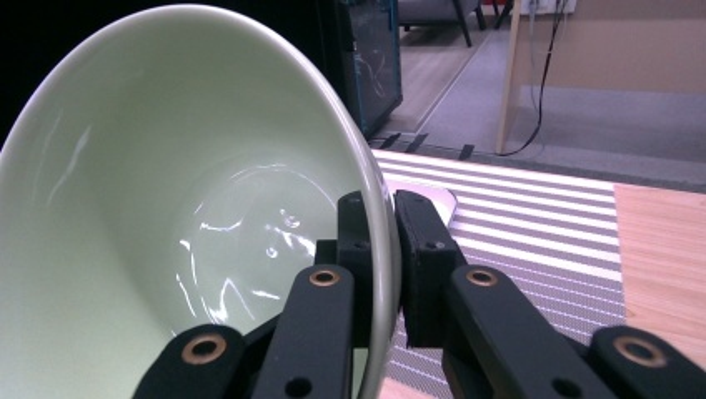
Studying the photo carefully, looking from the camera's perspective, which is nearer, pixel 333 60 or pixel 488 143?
pixel 333 60

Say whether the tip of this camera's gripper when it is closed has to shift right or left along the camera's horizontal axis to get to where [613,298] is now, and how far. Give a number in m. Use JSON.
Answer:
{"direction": "right", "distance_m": 0.206}

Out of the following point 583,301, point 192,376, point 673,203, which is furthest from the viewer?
point 673,203

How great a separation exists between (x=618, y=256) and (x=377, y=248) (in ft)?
1.133

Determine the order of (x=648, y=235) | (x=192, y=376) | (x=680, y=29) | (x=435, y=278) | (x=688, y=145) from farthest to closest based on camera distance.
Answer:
(x=688, y=145) > (x=680, y=29) > (x=648, y=235) > (x=435, y=278) > (x=192, y=376)

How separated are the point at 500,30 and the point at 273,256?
3692 mm

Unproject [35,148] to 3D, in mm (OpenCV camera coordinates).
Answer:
(-123, -20, 140)

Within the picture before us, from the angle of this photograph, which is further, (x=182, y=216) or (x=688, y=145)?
(x=688, y=145)

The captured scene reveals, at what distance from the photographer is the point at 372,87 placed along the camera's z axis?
1.826 m

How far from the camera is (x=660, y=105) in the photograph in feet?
6.021

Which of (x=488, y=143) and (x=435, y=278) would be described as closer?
(x=435, y=278)

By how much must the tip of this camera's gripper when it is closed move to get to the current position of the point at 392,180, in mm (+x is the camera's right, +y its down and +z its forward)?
(42, -33, 338)

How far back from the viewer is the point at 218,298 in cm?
16.6

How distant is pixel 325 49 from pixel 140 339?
4.828 feet

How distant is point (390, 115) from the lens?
214.3cm

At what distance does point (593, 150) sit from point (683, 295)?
1.581 metres

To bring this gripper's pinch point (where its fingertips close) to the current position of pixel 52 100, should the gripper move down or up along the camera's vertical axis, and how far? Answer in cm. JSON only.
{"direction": "up", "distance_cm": 4.5}

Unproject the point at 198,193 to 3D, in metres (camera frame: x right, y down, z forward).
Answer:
(-0.072, -0.003, 0.171)

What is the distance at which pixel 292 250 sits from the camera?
0.160 m

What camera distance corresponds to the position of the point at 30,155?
0.459 ft

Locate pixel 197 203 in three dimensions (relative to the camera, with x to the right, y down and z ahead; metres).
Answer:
(-0.073, 0.001, 0.172)

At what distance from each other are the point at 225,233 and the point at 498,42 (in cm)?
335.7

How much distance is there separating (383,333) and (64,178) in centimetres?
15.4

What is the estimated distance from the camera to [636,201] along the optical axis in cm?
37.7

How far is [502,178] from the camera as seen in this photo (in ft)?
1.446

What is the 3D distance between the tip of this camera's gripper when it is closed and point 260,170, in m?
0.077

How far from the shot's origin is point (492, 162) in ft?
5.373
